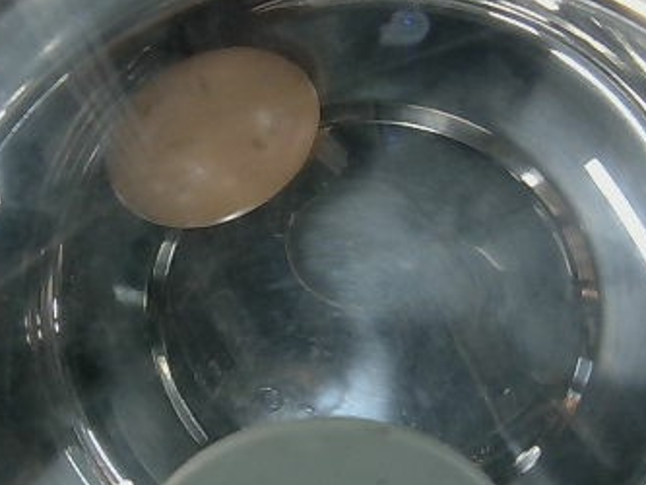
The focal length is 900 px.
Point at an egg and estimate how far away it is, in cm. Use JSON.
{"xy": [220, 130], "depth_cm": 22.7}
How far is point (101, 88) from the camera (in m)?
0.211
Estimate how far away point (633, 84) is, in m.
0.206
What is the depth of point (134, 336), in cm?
27.7
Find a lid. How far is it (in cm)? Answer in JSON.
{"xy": [559, 241], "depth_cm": 26.0}
